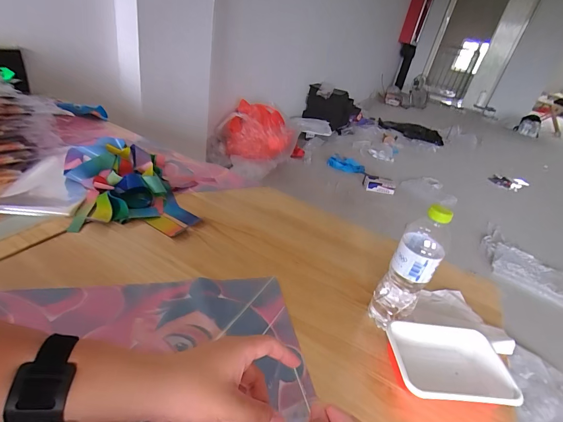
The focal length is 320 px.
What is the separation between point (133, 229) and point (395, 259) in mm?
493

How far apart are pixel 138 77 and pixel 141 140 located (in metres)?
0.984

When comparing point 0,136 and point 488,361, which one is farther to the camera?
point 0,136

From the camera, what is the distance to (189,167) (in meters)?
0.887

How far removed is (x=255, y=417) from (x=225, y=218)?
0.457 m

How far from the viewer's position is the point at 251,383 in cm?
32.1

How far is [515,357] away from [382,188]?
47.83 inches

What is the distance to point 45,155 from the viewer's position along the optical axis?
0.845 metres

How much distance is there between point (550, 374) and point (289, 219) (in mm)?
1124

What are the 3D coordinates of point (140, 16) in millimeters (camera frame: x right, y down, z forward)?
(-909, -1261, 2042)

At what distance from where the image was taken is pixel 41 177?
79.5 centimetres

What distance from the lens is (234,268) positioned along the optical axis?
572mm

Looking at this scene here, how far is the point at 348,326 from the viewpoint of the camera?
50.1 cm

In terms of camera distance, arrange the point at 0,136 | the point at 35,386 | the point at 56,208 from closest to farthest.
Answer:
1. the point at 35,386
2. the point at 56,208
3. the point at 0,136

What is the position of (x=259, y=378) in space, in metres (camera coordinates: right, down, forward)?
(-0.022, 0.172, 0.324)

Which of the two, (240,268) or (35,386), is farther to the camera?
(240,268)

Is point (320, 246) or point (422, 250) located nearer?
point (422, 250)

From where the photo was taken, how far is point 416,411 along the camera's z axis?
1.349 ft

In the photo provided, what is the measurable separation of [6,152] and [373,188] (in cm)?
185.1

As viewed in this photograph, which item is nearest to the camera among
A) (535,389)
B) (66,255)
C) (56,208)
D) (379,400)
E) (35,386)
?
(35,386)

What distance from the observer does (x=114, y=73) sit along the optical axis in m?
1.824

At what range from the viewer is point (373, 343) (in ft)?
1.585

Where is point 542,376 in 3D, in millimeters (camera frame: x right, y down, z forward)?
(883, 563, 1070)
